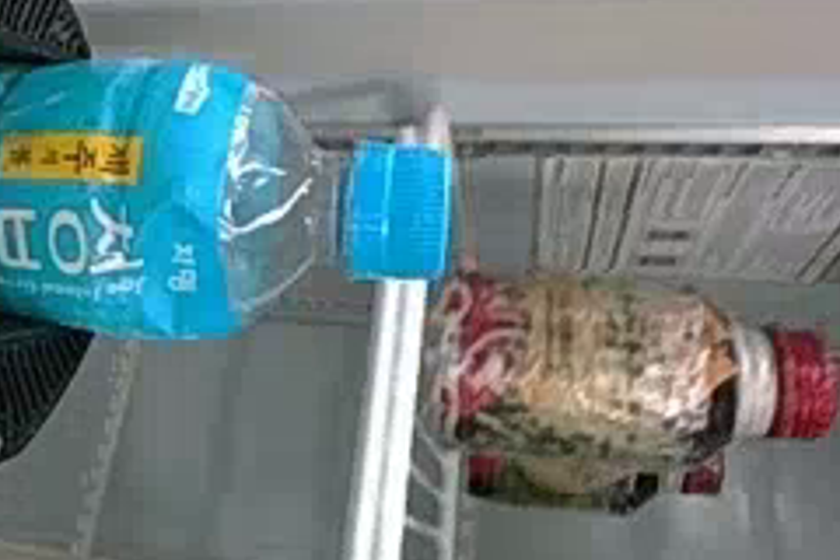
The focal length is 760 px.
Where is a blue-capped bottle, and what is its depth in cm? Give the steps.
Pixel: (110, 194)
Edges: (72, 324), (80, 65)
Span in pixels = sqrt((80 - 72)^2 + (324 - 65)^2) = 259 px
True span ≈ 5.3 cm
Depth = focal length * true span / span in pixels = 760 * 5.3 / 259 = 15.6 cm
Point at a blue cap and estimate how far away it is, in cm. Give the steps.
Pixel: (393, 229)
Edges: (397, 148), (397, 278)
Span in pixels = 278 - 148 = 130 px
True span ≈ 2.9 cm
Depth = focal length * true span / span in pixels = 760 * 2.9 / 130 = 17.0 cm
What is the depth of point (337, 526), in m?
0.551
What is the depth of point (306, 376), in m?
0.593
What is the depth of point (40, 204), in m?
0.148
